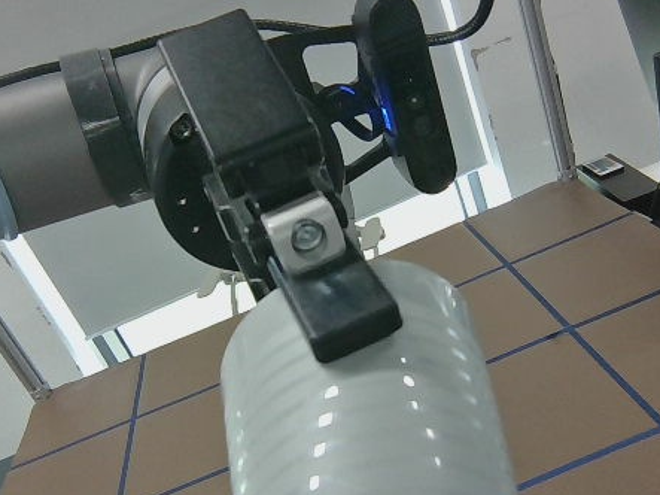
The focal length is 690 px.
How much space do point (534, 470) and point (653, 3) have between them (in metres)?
0.829

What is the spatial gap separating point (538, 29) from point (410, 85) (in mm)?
1139

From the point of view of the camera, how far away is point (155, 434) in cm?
115.1

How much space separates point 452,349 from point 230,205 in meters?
0.069

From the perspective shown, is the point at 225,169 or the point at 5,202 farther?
the point at 5,202

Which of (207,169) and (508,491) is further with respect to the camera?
(207,169)

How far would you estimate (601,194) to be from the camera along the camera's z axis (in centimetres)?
134.5

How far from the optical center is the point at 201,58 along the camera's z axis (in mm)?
198

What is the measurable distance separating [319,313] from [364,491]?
4.6 cm

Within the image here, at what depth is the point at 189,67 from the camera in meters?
0.197

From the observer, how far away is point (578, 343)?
959 mm

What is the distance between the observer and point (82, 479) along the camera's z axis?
111.5 centimetres

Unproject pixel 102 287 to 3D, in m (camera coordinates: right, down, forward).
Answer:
(-0.839, 0.146, 2.552)

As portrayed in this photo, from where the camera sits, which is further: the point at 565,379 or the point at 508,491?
the point at 565,379

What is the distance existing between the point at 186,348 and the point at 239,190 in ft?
4.149

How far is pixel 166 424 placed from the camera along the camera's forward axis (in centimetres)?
116.8

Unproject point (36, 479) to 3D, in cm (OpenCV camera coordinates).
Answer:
(-50.2, 39.6, 116.6)

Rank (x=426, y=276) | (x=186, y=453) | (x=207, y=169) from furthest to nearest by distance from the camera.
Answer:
(x=186, y=453)
(x=207, y=169)
(x=426, y=276)

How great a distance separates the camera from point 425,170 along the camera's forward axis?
315 mm

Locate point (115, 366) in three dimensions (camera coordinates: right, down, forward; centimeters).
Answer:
(-44.7, 24.7, 143.7)

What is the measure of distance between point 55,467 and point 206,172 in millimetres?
1084

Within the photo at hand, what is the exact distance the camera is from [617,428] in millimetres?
800

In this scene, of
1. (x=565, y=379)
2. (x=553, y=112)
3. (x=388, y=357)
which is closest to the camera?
(x=388, y=357)
